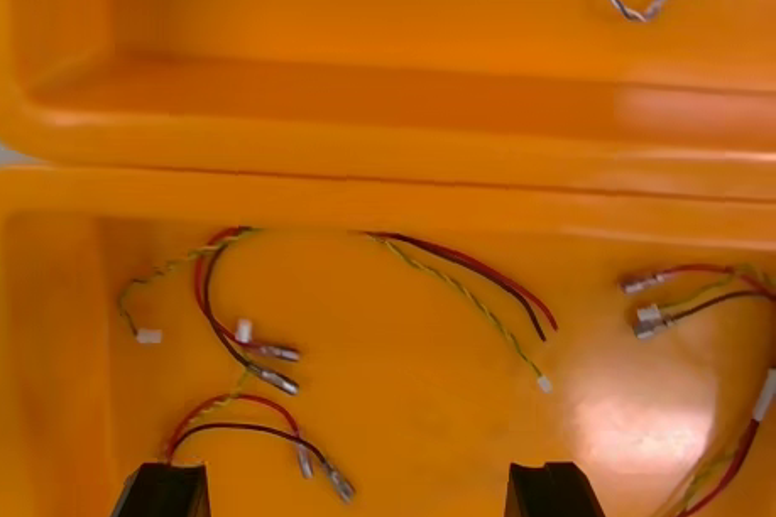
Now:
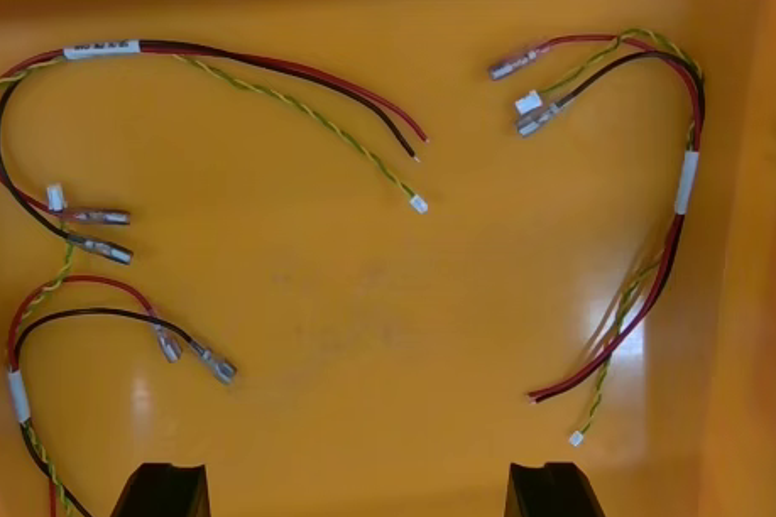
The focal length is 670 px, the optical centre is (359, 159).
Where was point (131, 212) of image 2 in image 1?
[302, 351]
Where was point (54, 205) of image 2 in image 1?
[243, 337]
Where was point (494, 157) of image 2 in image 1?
[610, 351]
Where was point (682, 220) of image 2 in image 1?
[757, 425]
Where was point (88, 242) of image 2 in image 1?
[264, 372]
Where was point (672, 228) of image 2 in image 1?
[747, 431]
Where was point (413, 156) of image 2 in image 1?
[544, 341]
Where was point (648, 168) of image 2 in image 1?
[736, 378]
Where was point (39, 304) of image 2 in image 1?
[207, 414]
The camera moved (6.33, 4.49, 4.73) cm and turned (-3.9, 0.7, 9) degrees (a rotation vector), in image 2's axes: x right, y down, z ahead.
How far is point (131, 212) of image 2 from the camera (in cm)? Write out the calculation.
In image 1: (302, 351)
Lens distortion: small
Corrected for the turn = (302, 351) rotated by (3.9, -0.7, -9) degrees = (322, 310)
Disparity in x = 322 - 131 = 191 px
Pixels from centre = 322 - 359 = -37 px
Depth = (focal length * move right - pixels from centre * move ahead) / disparity = (670 * 6.33 - (-37) * 4.73) / 191 = (4241.1 - (-175.01)) / 191 = 4416.11 / 191 = 23.1 cm
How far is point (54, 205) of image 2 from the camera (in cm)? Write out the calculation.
In image 1: (243, 337)
Lens distortion: small
Corrected for the turn = (243, 337) rotated by (3.9, -0.7, -9) degrees = (262, 306)
Disparity in x = 262 - 54 = 208 px
Pixels from centre = 262 - 359 = -97 px
Depth = (focal length * move right - pixels from centre * move ahead) / disparity = (670 * 6.33 - (-97) * 4.73) / 208 = (4241.1 - (-458.81)) / 208 = 4699.91 / 208 = 22.6 cm
